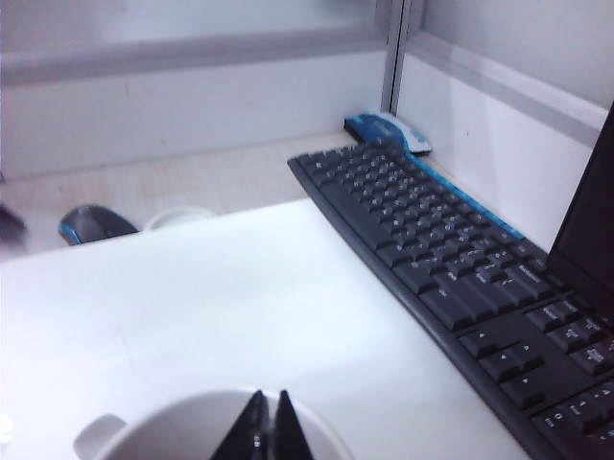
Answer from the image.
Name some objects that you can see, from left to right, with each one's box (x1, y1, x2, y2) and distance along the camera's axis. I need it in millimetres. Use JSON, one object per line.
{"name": "black computer mouse", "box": [59, 204, 137, 245], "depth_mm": 476}
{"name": "white mug", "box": [74, 389, 353, 460], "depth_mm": 151}
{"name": "black keyboard", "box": [289, 143, 614, 460], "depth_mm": 280}
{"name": "black monitor", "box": [548, 105, 614, 318], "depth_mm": 237}

